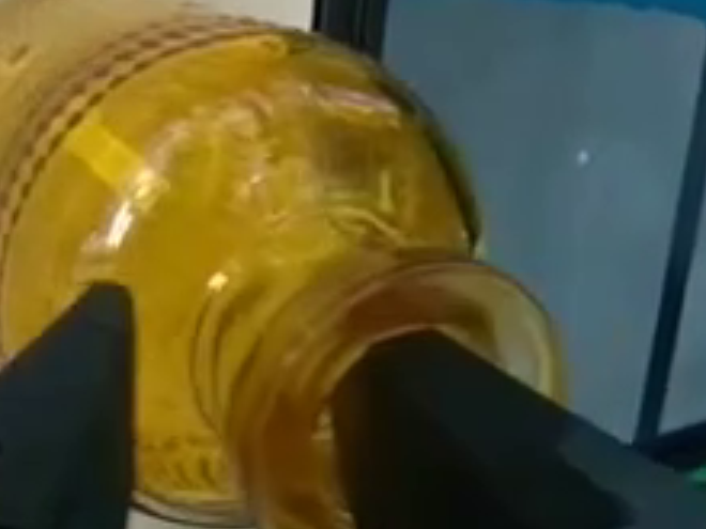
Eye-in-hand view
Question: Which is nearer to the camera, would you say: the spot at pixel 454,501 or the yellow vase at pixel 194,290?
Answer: Between the yellow vase at pixel 194,290 and the spot at pixel 454,501, the nearer to the camera turns out to be the spot at pixel 454,501.

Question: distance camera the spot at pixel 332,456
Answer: The camera's distance to the spot at pixel 332,456 comes out to 3.9 inches.

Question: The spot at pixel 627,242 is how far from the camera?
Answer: The camera's distance to the spot at pixel 627,242 comes out to 69.7 inches.

